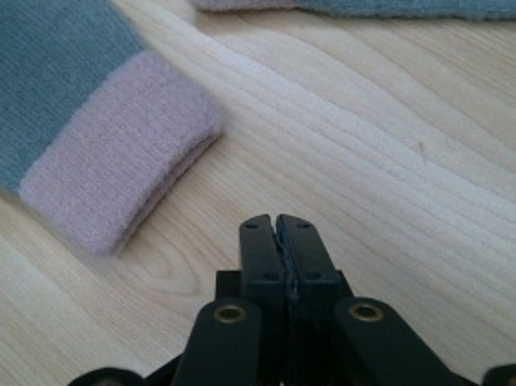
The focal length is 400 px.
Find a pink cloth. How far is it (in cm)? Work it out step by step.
Location: (143, 128)
Opposite edges: (57, 225), (185, 79)
Apparent size = √((185 - 57)² + (225 - 79)²) = 194 px
True size ≈ 8.0 cm
Depth = focal length · true size / apparent size = 400 · 8.0 / 194 = 16.5 cm
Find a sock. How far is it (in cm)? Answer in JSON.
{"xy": [75, 119], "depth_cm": 16.6}
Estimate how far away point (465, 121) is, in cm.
16.3
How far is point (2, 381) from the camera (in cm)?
16.3
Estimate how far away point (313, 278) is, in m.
0.078
